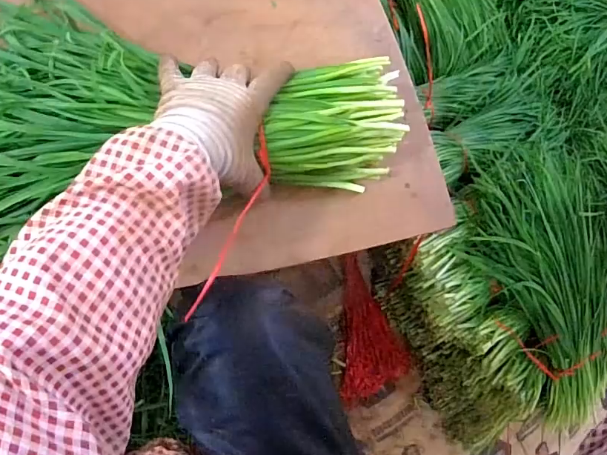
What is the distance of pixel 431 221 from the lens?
0.495 meters

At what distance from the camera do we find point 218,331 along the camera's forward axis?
15.09 inches

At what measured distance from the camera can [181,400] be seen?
407mm

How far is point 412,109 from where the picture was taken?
0.515 meters

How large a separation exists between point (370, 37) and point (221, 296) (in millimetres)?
358

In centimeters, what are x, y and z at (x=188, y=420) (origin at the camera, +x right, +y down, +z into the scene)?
(-10.7, 19.2, 40.8)

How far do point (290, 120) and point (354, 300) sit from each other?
0.520 metres

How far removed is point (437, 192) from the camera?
1.643 ft

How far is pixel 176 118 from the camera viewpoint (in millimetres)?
330

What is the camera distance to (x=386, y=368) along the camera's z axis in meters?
0.843

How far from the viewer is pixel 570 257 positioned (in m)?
0.690

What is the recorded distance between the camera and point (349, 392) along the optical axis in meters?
0.818

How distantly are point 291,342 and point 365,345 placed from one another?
481 millimetres

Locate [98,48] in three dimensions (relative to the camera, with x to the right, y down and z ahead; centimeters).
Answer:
(-20.6, -17.7, 39.9)

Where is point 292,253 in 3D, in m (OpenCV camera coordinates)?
(-0.011, 0.026, 0.454)
